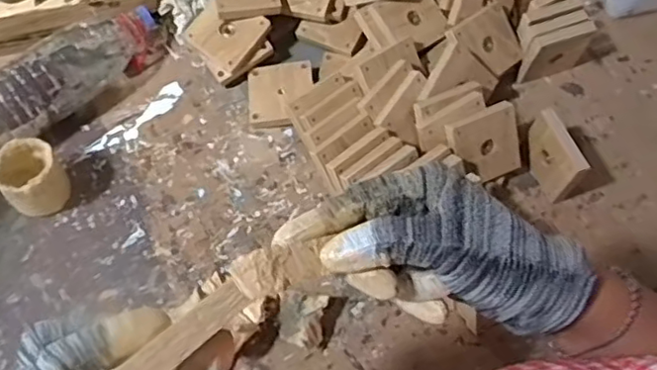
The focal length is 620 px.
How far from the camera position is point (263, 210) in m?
0.72

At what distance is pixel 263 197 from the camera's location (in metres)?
0.72

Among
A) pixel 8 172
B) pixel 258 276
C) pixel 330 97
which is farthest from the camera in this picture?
pixel 330 97

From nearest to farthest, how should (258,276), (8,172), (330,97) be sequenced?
(258,276), (8,172), (330,97)

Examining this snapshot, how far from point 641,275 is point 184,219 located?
0.53 m

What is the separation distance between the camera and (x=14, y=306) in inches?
25.35

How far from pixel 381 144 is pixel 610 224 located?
11.45 inches

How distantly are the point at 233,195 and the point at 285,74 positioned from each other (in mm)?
174

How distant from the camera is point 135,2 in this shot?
29.66 inches

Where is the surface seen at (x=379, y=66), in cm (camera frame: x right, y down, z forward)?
(6.0, -14.0, 72.4)

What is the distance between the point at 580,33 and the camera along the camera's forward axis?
2.516 ft

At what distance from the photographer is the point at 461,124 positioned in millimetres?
691

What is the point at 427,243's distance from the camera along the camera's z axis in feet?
0.98

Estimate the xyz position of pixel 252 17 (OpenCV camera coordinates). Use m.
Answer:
(-0.097, -0.214, 0.769)

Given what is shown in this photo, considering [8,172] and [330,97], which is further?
[330,97]

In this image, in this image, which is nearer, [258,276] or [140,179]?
[258,276]

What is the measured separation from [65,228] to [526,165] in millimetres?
545

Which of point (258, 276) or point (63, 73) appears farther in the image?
point (63, 73)

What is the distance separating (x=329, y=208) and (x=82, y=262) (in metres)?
0.45

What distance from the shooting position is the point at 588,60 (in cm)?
86.6

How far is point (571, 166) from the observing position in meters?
0.69

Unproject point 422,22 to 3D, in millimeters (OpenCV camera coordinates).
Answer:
(121, -209, 783)

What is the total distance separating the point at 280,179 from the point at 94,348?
476 mm
